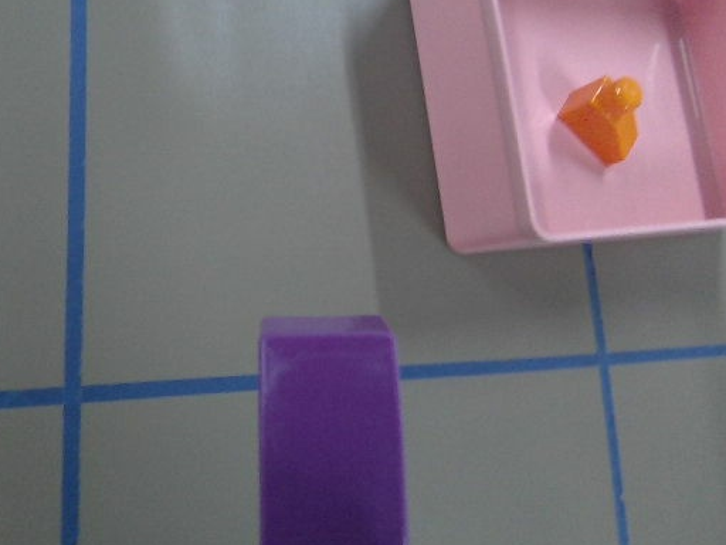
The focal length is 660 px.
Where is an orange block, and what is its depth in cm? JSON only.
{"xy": [599, 112], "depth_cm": 51.9}
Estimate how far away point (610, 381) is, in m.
0.52
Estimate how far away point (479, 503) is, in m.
0.46
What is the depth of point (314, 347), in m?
0.14
